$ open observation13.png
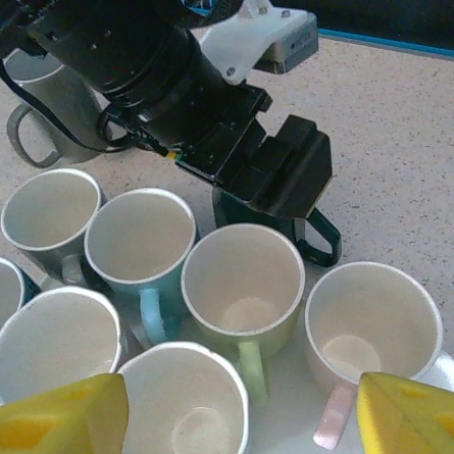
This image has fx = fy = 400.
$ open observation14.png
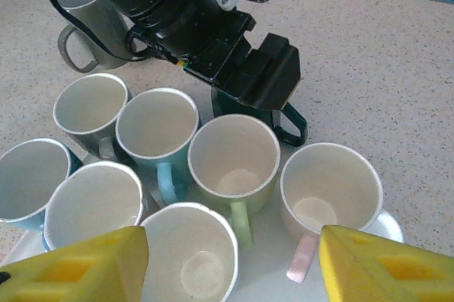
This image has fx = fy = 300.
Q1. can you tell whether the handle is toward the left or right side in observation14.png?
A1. right

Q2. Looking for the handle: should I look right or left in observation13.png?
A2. right

